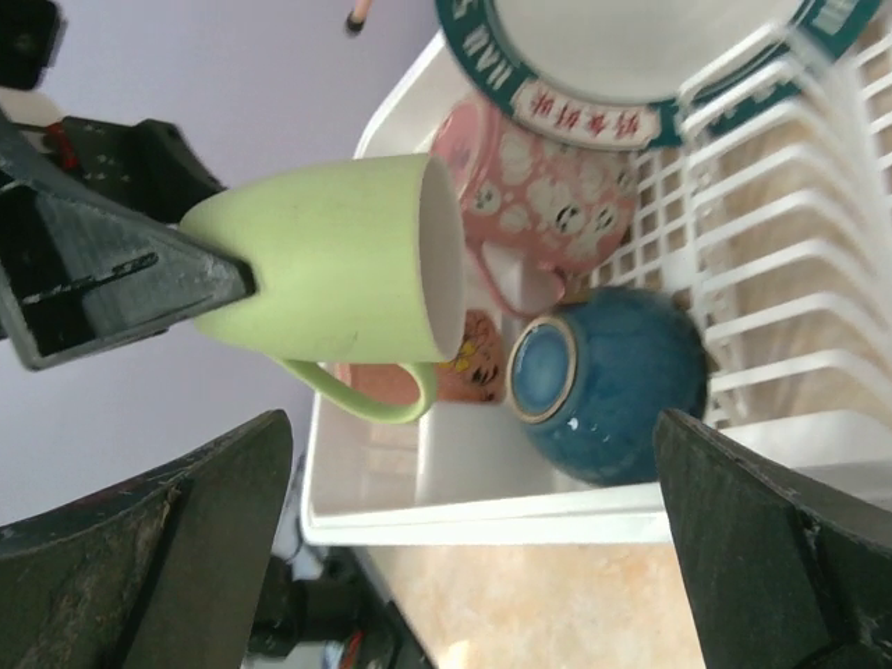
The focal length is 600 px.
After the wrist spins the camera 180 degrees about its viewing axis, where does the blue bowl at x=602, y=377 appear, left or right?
Left.

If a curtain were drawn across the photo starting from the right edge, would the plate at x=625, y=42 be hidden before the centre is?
Yes.

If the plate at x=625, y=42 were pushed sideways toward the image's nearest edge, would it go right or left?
Right.

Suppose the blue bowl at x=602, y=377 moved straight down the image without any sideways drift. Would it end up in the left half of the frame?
No.

